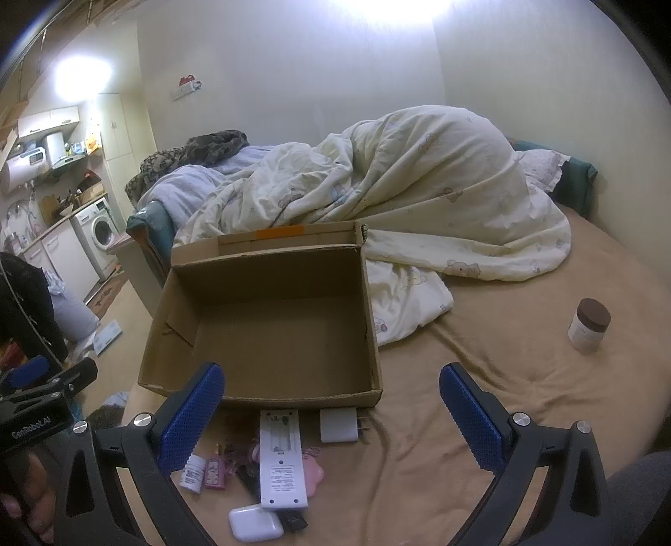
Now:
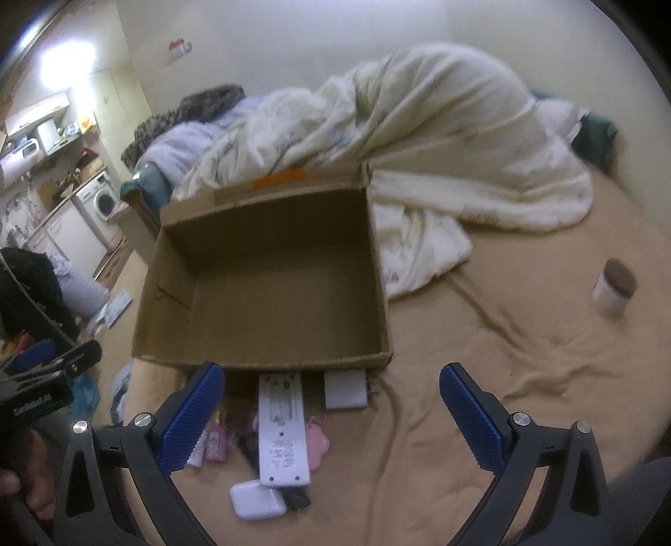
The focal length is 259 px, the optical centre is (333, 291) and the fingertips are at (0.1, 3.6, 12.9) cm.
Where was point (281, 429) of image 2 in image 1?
[281, 458]
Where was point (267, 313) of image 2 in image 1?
[267, 356]
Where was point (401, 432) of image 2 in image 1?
[390, 462]
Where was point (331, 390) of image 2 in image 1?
[326, 425]
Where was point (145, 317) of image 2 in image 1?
[152, 349]
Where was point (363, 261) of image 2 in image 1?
[356, 312]
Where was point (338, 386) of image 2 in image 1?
[332, 421]
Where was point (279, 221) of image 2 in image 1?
[282, 273]
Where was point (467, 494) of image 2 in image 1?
[454, 516]
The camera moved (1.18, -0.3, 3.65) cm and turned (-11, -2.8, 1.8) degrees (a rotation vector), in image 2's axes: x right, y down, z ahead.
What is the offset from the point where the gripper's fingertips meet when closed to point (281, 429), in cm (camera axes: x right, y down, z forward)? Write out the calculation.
In image 1: (281, 458)
Lens distortion: too large to triangulate
Depth ≈ 21.1 cm
Right of the camera ≈ -4.8 cm
Down from the camera ≈ 12.8 cm
From the fingertips = (right, down, depth) - fingertips = (-4.8, 12.8, 21.1) - (0.1, 3.6, 12.9) = (-4.9, 9.2, 8.2) cm
Would closing now pinch that exact spot? no
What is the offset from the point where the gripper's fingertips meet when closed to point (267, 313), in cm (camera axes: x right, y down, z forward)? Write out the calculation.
In image 1: (267, 356)
Lens distortion: too large to triangulate
Depth ≈ 33.4 cm
Right of the camera ≈ -8.7 cm
Down from the camera ≈ 3.0 cm
From the fingertips = (right, down, depth) - fingertips = (-8.7, 3.0, 33.4) - (0.1, 3.6, 12.9) = (-8.8, -0.6, 20.5) cm
Would closing now pinch that exact spot? no
